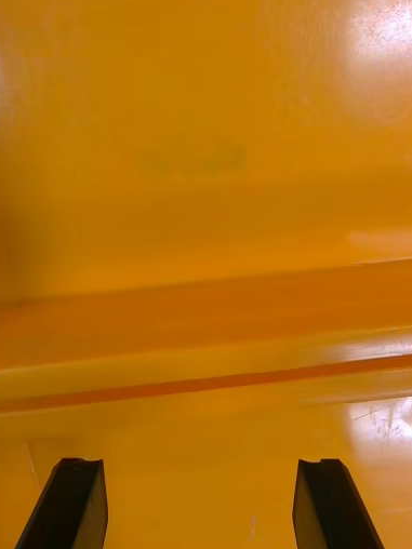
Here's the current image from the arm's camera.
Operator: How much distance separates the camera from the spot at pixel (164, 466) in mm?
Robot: About 275 millimetres
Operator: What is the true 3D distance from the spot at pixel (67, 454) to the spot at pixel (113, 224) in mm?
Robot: About 152 millimetres
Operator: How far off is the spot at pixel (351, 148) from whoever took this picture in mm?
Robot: About 215 millimetres
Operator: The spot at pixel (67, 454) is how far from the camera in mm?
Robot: About 269 millimetres
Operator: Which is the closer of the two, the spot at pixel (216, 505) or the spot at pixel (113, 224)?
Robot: The spot at pixel (113, 224)
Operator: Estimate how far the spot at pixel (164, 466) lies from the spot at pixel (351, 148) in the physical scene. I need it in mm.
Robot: About 220 millimetres
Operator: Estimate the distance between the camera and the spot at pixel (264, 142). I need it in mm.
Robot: About 213 millimetres
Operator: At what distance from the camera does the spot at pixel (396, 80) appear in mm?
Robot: About 205 millimetres
